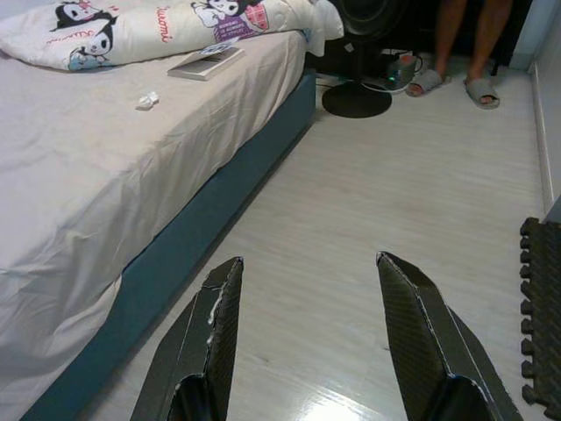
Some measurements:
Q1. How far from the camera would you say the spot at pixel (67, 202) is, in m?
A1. 0.663 m

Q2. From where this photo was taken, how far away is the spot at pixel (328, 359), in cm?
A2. 83.2 cm

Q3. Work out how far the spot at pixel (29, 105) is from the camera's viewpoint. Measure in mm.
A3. 934 mm

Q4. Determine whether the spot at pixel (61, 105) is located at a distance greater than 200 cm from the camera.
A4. No

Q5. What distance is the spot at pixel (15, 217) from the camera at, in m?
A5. 0.639 m

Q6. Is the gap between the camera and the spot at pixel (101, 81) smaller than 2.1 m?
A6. Yes

